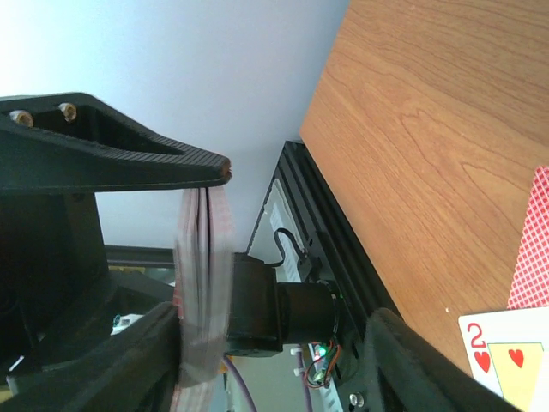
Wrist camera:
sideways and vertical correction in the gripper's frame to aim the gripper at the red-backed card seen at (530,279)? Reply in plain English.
The in-plane displacement from the gripper axis to the red-backed card seen at (530,279) amounts to 0.136 meters to the right and 0.042 meters down.
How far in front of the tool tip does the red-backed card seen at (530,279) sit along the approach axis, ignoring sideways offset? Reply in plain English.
Estimated 0.076 meters.
